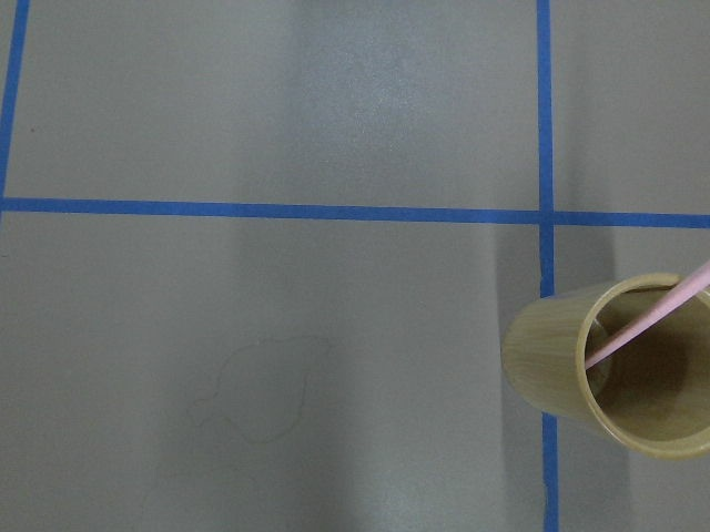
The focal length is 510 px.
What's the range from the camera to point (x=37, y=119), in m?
roughly 0.381 metres

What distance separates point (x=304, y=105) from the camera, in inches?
roughly 14.9 inches

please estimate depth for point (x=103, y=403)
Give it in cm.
roughly 35.4 centimetres

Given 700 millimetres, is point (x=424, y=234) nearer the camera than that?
yes

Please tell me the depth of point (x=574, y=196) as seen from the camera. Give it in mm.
roughly 369 millimetres

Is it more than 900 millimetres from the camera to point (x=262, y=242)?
no

